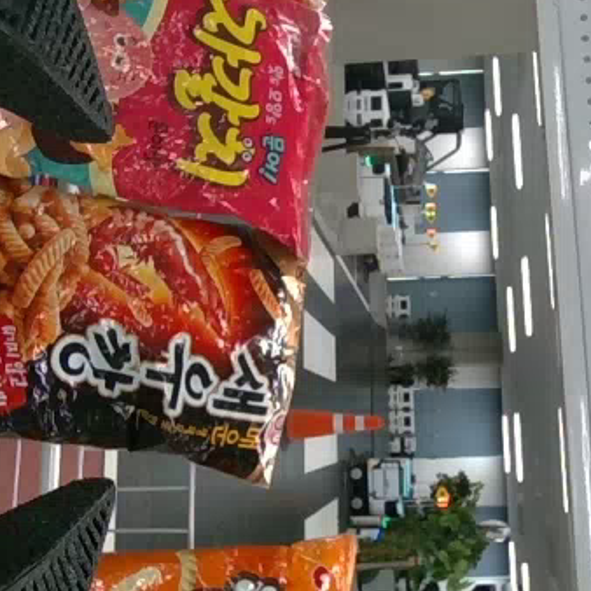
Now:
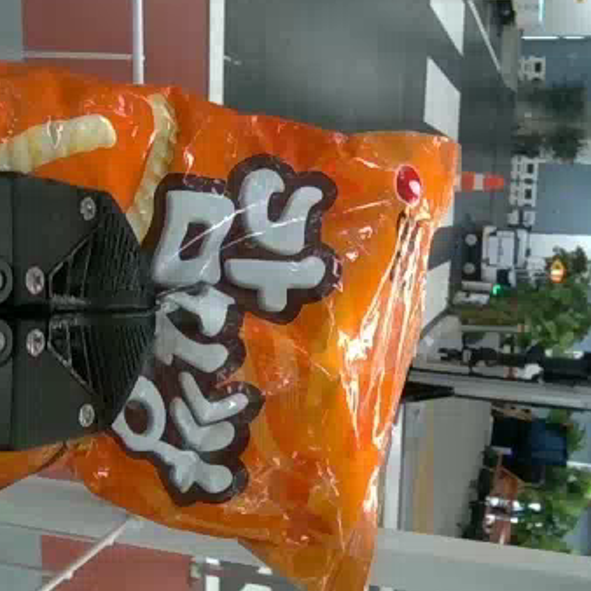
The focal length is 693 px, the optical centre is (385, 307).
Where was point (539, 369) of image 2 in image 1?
out of view
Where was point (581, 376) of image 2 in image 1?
out of view
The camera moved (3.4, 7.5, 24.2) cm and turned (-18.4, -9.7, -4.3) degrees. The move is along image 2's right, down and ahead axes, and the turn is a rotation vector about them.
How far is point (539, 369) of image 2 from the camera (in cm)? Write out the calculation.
Same point in image 1: out of view, so can't triangulate
Estimated depth ≈ 322.9 cm
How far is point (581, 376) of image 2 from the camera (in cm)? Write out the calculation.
Same point in image 1: out of view, so can't triangulate
Estimated depth ≈ 318.4 cm
